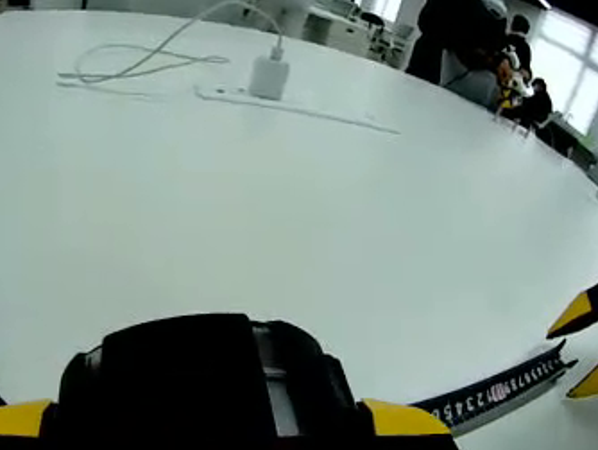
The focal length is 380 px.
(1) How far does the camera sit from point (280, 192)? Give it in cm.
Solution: 30.4 cm
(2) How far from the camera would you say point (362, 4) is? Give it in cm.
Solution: 567.2 cm
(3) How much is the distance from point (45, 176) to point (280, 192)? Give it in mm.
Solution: 181 mm
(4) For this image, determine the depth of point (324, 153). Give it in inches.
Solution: 15.6 in
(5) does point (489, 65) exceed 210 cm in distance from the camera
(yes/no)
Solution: no
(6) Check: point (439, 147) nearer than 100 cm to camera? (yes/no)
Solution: yes
